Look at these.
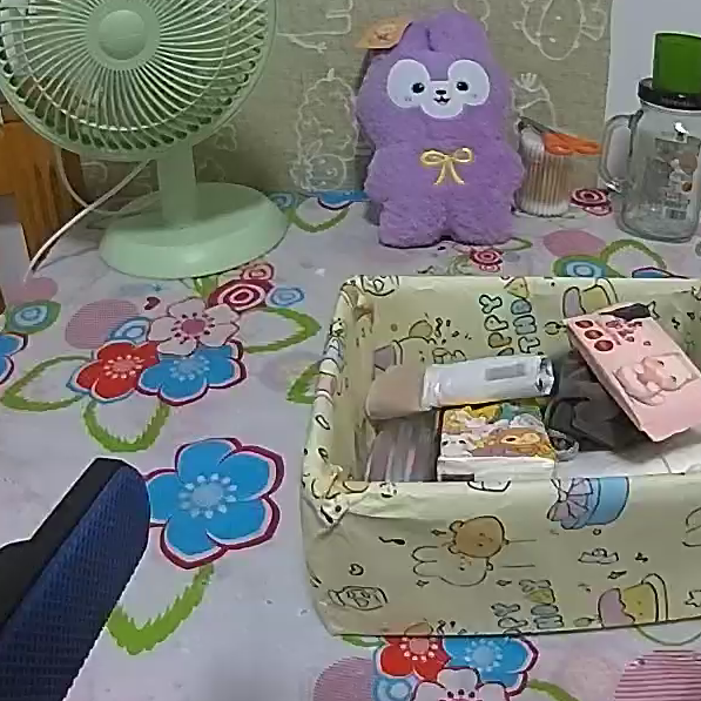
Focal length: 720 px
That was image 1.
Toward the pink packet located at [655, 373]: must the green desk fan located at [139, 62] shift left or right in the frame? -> right
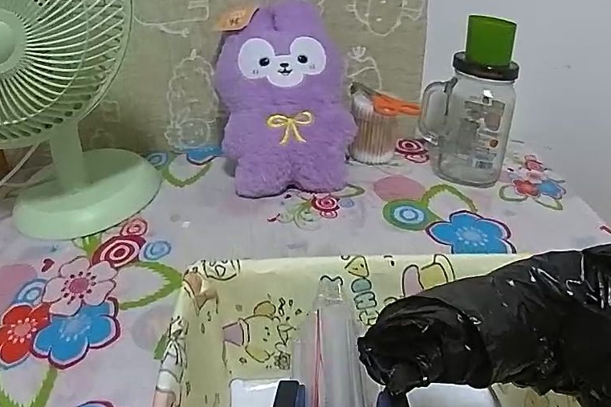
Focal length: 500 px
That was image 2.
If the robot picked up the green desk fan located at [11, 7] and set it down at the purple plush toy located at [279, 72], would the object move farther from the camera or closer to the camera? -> farther
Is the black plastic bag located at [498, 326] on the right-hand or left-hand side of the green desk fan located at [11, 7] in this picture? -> right
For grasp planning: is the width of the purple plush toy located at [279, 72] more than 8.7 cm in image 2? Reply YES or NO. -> YES
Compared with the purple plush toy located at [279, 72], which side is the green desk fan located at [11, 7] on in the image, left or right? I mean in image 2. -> left
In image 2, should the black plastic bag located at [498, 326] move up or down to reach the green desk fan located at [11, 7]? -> up
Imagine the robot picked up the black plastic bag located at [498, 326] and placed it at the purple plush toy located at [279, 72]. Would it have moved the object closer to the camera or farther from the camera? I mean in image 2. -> farther
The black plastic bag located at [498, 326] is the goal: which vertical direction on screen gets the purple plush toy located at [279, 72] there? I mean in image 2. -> down
